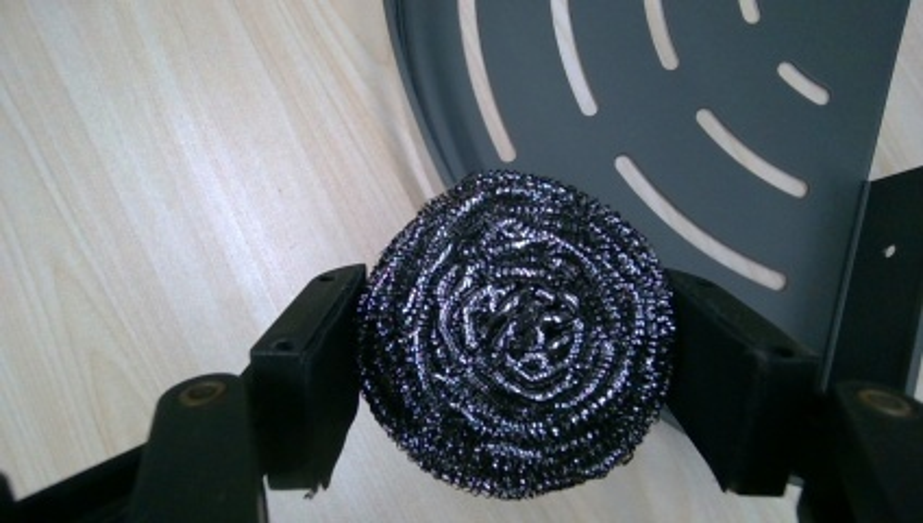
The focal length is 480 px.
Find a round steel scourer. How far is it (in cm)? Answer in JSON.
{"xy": [517, 327], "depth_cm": 6.7}
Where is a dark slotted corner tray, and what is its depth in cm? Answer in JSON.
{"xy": [834, 38], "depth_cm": 20.0}
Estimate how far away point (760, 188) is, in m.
0.198
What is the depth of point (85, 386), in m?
0.201
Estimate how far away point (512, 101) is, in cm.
20.2
